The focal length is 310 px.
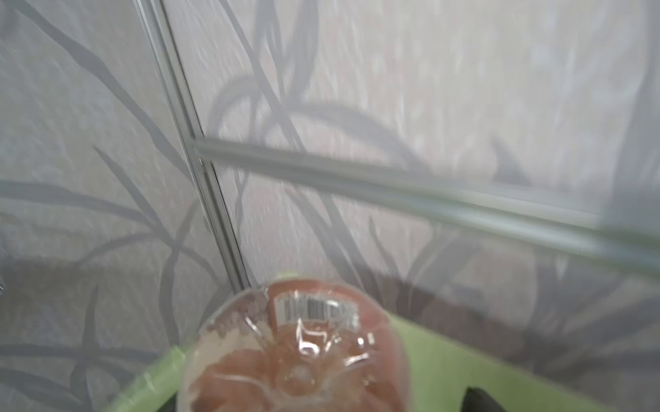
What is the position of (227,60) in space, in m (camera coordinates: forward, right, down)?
(0.447, -0.142, -0.189)

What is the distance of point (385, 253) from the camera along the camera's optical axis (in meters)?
0.383

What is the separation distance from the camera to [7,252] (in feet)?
1.460

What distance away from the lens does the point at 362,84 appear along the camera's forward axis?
0.313 m

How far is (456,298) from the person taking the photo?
0.335 meters

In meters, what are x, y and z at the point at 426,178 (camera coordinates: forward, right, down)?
(0.272, 0.082, -0.021)

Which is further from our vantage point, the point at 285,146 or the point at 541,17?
the point at 285,146

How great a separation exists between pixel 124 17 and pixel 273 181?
330 millimetres

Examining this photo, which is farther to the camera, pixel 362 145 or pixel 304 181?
pixel 304 181

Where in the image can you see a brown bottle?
(292, 361)

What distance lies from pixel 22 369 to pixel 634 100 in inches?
30.69

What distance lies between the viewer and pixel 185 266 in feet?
2.093

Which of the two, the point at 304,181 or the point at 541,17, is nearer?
the point at 541,17

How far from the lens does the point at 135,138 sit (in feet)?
1.762

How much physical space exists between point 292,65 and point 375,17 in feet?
0.399

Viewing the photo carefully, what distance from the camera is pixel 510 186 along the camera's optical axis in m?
0.246

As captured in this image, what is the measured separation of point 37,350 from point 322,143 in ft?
1.804

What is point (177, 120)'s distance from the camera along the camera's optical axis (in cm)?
56.6
